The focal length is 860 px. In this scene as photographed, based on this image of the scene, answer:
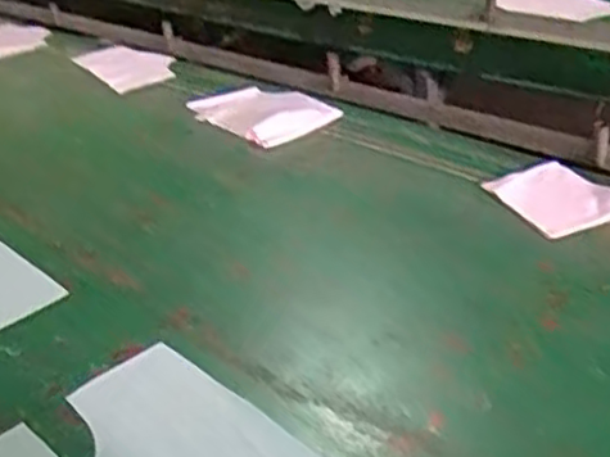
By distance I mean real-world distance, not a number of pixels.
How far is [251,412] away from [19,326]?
34.8cm

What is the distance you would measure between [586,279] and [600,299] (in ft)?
0.14

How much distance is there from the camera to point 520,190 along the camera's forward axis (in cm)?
115.9

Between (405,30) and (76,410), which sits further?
(405,30)

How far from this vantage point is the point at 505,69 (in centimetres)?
185.2

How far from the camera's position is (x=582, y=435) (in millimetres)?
751

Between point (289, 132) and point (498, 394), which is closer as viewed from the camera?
point (498, 394)

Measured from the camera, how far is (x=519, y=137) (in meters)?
1.44

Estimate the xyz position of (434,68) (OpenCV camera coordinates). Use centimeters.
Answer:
(32.4, -39.9, 214.7)

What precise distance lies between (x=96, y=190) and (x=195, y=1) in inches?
69.76

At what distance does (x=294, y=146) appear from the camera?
1.42m

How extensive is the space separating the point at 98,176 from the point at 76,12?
4.133ft

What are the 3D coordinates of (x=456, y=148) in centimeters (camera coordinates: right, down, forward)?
(23.3, -12.3, 132.0)

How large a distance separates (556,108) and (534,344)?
94.1cm

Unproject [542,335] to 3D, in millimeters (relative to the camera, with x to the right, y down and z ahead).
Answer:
(246, 111, 890)

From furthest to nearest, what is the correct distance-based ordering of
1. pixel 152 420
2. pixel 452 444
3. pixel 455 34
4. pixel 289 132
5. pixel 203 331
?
pixel 455 34
pixel 289 132
pixel 203 331
pixel 152 420
pixel 452 444

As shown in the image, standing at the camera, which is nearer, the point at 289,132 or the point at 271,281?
the point at 271,281

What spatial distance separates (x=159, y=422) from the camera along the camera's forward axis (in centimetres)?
84.8

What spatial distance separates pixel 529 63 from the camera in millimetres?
1787

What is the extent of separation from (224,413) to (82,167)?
1.800 ft

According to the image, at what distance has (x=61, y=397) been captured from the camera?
2.933ft

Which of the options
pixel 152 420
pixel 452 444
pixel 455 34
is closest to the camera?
pixel 452 444

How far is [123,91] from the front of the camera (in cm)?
177.8
